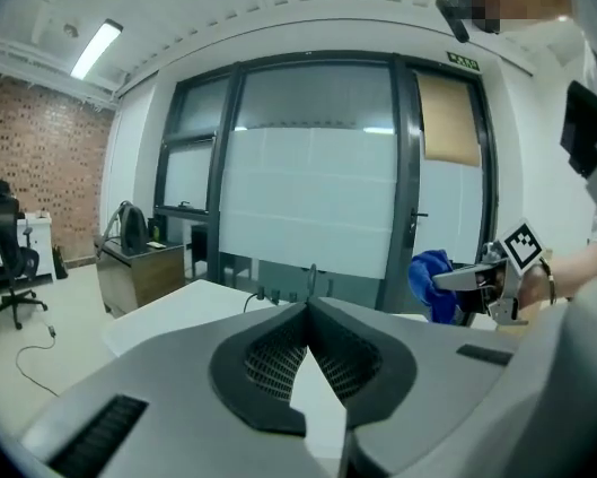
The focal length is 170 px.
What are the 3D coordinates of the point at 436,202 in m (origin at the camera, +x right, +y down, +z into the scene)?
(1.012, -0.239, 1.023)

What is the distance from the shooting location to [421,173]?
1.009m

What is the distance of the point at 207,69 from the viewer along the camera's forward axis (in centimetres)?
113.0

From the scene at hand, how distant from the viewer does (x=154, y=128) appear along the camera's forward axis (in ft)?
3.986

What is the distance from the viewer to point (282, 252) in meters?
1.332

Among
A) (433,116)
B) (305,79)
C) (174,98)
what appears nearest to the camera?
(433,116)

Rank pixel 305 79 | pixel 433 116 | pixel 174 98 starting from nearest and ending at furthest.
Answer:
1. pixel 433 116
2. pixel 305 79
3. pixel 174 98

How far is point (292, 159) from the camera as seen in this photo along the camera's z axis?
1.205 m

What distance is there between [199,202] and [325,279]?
1.284 meters

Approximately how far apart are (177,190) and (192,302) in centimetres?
120.2

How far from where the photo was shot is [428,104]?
0.877 m

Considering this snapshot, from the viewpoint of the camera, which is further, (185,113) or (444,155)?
(185,113)

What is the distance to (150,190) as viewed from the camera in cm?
139.5

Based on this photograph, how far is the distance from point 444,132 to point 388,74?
680mm

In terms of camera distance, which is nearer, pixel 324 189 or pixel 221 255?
pixel 324 189

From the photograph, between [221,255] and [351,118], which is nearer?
[351,118]

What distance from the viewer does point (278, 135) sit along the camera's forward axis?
1.198 m

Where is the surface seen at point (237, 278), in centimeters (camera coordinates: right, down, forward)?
(-54.6, 36.3, 149.1)

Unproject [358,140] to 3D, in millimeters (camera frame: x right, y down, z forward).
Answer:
(444, -718, 1085)

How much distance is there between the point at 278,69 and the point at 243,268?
1.849m

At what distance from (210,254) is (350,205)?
1.232 metres

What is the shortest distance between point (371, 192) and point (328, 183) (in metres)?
0.319

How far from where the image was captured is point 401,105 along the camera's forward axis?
36.90 inches
